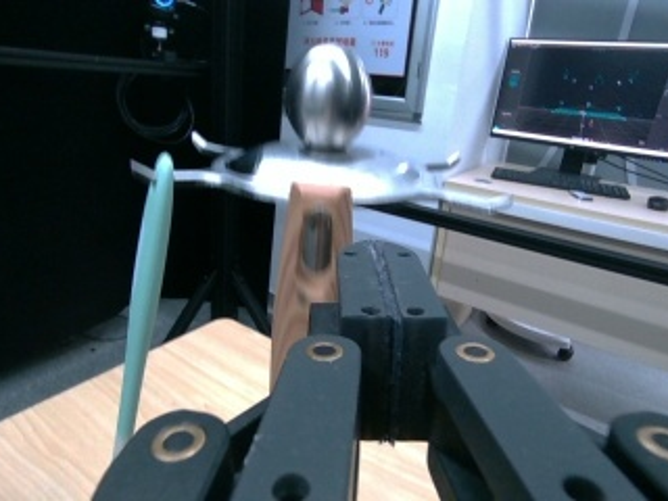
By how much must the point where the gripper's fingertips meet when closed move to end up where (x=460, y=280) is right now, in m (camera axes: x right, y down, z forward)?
(0.432, 0.099, 1.473)

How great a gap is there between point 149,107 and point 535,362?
1747 millimetres

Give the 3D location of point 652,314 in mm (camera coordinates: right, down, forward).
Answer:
(893, 179, 1261)

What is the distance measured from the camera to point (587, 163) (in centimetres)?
172.5

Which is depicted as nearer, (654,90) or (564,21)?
(654,90)

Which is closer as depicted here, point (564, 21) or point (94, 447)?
point (94, 447)

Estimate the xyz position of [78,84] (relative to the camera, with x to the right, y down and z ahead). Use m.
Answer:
(-0.761, -0.495, 1.343)

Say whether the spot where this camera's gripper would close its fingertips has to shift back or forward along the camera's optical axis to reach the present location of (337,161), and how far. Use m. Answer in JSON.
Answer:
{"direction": "forward", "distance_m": 0.055}

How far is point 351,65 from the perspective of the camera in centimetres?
16.4

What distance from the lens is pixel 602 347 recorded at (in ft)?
4.46

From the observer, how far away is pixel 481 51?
147.4 cm

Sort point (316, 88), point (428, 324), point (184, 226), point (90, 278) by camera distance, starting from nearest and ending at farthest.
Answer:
point (428, 324) → point (316, 88) → point (90, 278) → point (184, 226)

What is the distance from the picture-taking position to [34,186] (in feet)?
4.41

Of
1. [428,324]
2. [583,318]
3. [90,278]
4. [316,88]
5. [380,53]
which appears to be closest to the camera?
[428,324]

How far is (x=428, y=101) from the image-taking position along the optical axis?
1.46m

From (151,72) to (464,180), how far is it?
1.05 m

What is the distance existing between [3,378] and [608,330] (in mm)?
1933

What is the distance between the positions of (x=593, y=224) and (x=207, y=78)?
1297 millimetres

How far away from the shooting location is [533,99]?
1.63 metres

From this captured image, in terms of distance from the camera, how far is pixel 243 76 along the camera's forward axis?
4.983 feet

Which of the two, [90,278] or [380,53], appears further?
[90,278]

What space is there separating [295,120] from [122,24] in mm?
1505

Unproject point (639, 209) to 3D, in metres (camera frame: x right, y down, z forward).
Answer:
(0.891, -0.119, 1.311)

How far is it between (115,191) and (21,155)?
31.5 centimetres

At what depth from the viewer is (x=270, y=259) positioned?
174.3cm

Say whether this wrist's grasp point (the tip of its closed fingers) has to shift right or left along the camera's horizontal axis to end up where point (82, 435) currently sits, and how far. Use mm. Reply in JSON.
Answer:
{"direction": "left", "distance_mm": 313}

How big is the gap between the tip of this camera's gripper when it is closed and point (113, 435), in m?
0.56
